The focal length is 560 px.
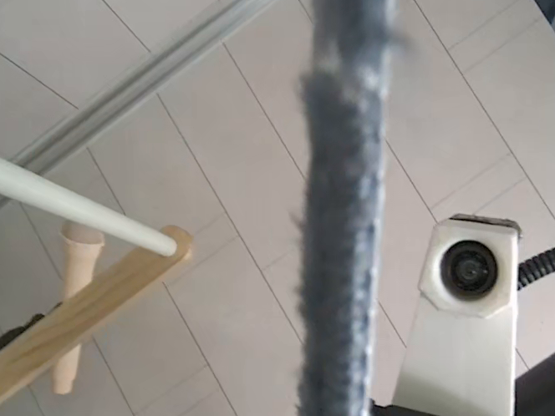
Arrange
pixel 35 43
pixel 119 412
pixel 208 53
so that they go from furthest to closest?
pixel 208 53
pixel 119 412
pixel 35 43

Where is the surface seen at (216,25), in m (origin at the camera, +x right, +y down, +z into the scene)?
(-0.081, -0.231, 0.839)

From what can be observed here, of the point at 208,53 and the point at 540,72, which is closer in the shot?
the point at 540,72

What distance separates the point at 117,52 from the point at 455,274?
68.5 cm

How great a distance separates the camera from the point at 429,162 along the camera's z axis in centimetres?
75.8

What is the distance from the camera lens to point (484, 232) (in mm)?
218

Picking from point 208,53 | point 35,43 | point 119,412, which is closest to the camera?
point 35,43

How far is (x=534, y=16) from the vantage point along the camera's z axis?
0.760 meters

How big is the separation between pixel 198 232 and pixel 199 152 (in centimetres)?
10.8

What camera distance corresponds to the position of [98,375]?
2.664 feet

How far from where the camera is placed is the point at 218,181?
82.2cm

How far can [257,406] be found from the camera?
750 mm

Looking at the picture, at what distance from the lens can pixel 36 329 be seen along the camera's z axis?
41.3 centimetres

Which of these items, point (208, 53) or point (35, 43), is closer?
point (35, 43)

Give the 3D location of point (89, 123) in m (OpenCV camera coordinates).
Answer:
(-0.268, -0.107, 0.867)

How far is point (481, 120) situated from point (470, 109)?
0.80 inches

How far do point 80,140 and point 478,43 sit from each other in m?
0.578

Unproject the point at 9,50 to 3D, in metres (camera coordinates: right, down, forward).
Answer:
(-0.305, -0.164, 0.716)

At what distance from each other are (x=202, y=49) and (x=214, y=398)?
463 millimetres

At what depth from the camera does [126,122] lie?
0.871 m

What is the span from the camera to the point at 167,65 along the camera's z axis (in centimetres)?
84.7

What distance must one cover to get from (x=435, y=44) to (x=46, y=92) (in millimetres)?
523
